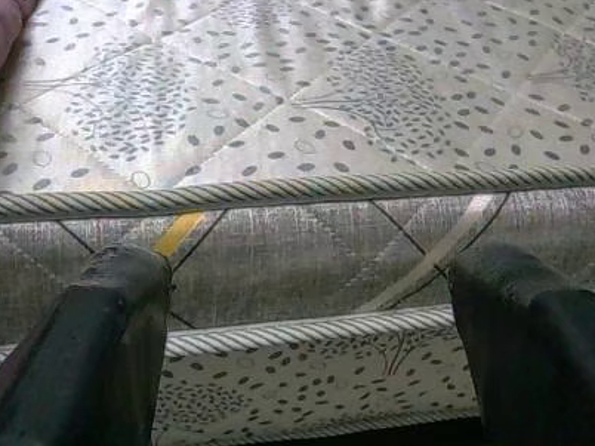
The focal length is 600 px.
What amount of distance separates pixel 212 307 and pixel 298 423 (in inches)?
5.58

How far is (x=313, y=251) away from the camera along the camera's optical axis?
29.6 cm

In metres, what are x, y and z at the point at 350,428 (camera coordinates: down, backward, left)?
(0.144, -0.425, -0.036)

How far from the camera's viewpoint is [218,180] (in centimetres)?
29.3

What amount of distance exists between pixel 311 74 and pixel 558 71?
0.548 feet

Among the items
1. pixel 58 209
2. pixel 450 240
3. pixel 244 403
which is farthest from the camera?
pixel 244 403

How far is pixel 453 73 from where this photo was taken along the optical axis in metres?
0.385

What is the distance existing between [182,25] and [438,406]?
0.306 m

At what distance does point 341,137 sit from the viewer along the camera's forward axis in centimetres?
32.6

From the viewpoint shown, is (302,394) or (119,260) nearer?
(119,260)

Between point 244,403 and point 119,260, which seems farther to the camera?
point 244,403

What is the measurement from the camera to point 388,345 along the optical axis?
0.346 metres

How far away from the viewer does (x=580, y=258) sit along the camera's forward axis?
1.108ft

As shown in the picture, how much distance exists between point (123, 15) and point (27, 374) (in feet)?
1.194

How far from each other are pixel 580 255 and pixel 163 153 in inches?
9.05

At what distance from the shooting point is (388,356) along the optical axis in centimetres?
35.4

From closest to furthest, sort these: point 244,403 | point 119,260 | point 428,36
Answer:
point 119,260 → point 244,403 → point 428,36

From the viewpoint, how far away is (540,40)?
16.85 inches

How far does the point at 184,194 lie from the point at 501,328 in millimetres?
216

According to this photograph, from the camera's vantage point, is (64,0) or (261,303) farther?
(64,0)

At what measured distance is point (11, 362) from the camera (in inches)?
2.52

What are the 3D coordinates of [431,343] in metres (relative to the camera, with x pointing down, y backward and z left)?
(0.069, -0.351, -0.076)

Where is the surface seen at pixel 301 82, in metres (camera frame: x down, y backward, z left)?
(-0.083, -0.356, -0.002)
